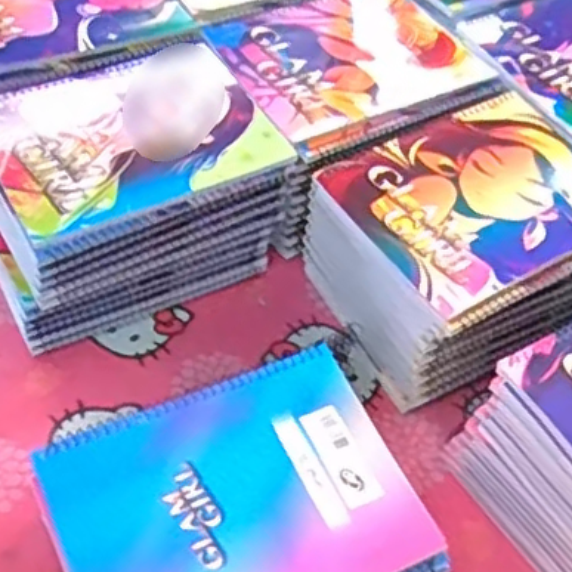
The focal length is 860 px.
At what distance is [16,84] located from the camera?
2.128 ft

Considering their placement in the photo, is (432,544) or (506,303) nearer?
(432,544)

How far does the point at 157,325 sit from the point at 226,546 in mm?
223

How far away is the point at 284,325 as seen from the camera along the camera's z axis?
676mm

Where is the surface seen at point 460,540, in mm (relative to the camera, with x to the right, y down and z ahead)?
(116, 169, 583)

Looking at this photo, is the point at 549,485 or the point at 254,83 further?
the point at 254,83

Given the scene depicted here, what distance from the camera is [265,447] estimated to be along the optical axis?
0.523 metres

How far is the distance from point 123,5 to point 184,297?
9.94 inches

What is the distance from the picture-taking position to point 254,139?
24.78 inches

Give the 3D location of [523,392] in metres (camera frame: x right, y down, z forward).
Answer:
(0.143, 0.064, 0.527)

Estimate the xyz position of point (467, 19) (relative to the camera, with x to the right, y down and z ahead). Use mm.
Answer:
(160, -234, 760)

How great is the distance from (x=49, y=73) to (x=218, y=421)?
0.311 metres

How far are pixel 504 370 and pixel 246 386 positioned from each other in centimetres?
16.0

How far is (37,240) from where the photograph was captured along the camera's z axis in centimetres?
54.9

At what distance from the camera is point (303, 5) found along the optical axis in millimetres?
743

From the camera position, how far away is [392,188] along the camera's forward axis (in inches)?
24.30

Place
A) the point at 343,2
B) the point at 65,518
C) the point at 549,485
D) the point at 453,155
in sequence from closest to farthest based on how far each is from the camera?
the point at 65,518 → the point at 549,485 → the point at 453,155 → the point at 343,2

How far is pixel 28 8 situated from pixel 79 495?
1.380 feet

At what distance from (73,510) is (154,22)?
1.343ft

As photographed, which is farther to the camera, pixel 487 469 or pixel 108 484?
pixel 487 469

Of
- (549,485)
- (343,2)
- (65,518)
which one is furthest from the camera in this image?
(343,2)

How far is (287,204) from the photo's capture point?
0.669m

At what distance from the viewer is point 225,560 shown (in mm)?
479
